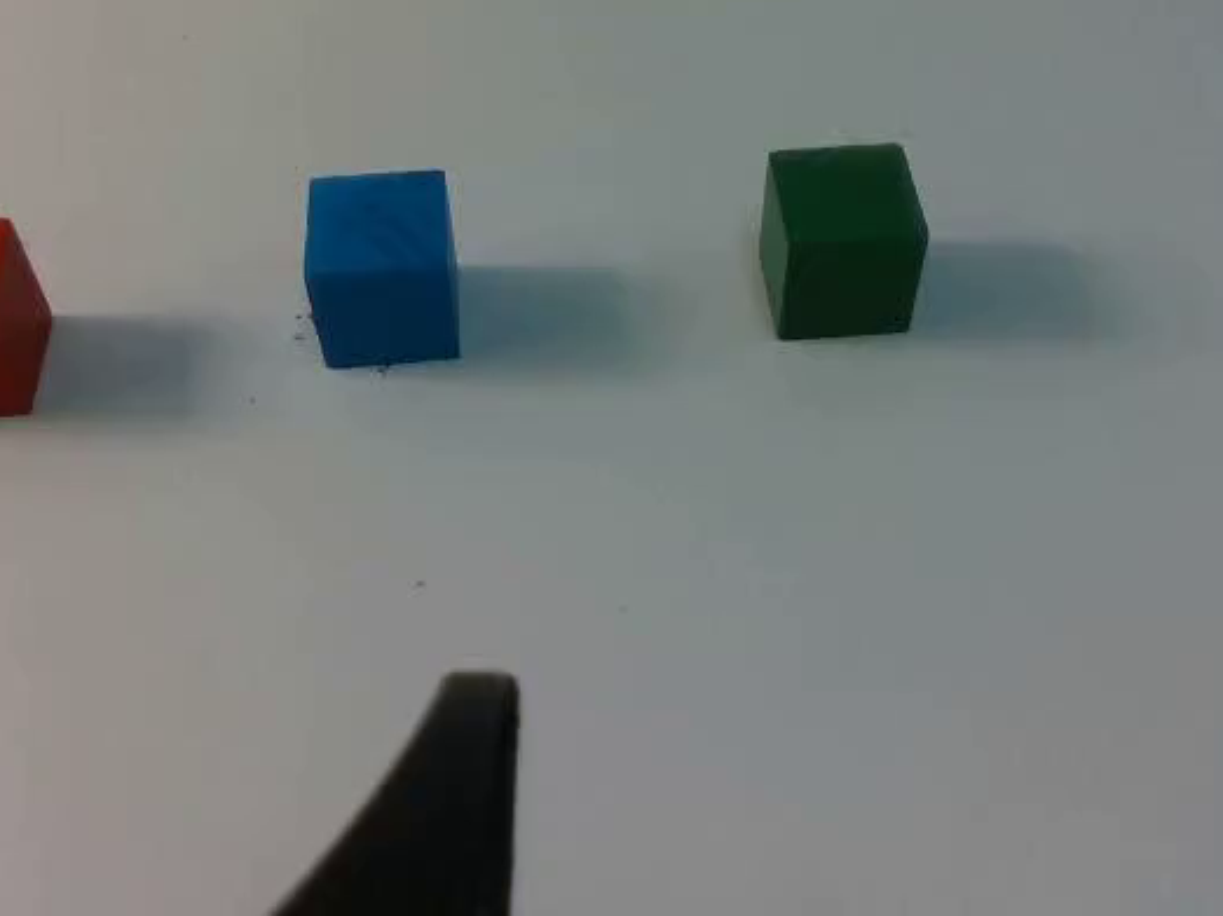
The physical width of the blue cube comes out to 0.050 m.
